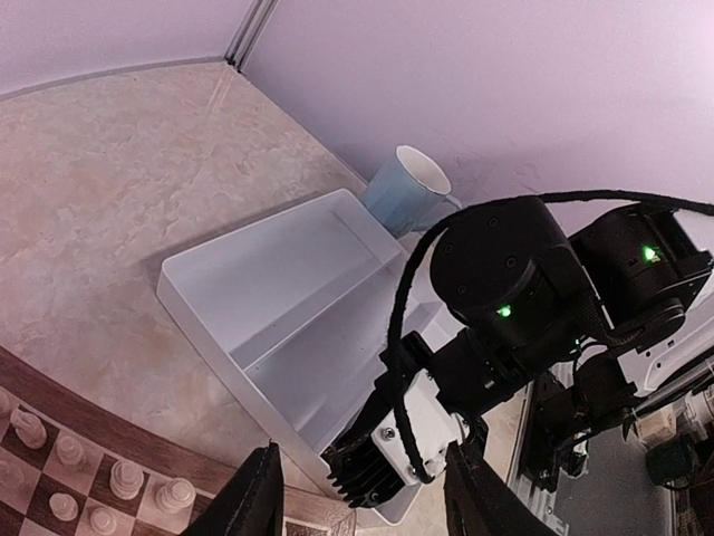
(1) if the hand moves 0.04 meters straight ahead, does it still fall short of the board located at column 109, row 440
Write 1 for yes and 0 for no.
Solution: 1
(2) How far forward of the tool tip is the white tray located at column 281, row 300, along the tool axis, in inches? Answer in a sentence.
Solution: Moving straight along its axis, the tool tip reaches the level of the white tray located at column 281, row 300 after 9.9 inches.
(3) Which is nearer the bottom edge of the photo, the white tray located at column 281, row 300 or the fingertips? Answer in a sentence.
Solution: The fingertips are nearer the bottom of the photo than the white tray located at column 281, row 300.
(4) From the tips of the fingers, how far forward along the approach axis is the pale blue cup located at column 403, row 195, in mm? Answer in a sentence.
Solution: The approach-axis offset between the TCP and the pale blue cup located at column 403, row 195 is 370 millimeters.
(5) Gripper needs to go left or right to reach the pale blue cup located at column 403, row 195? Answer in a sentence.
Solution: To bring the tool in line with the pale blue cup located at column 403, row 195, nudge it right.
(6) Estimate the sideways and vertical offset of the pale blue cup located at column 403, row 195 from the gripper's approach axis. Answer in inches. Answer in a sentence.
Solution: In the gripper's own frame, pointing the fingers straight at the pale blue cup located at column 403, row 195 calls for a shift of 2.0 inches to the right and 1.3 inches down.
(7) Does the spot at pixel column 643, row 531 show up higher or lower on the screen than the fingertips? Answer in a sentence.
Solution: The spot at pixel column 643, row 531 is lower in the image.
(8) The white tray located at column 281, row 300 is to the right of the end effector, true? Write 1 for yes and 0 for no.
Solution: 0
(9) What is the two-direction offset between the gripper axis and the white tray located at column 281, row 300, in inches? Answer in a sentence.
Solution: The in-plane displacement from the gripper axis to the white tray located at column 281, row 300 amounts to 2.8 inches to the left and 3.9 inches down.
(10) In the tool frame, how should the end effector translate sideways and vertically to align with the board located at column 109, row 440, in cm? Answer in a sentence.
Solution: The in-plane displacement from the gripper axis to the board located at column 109, row 440 amounts to 14.9 centimeters to the left and 8.8 centimeters down.
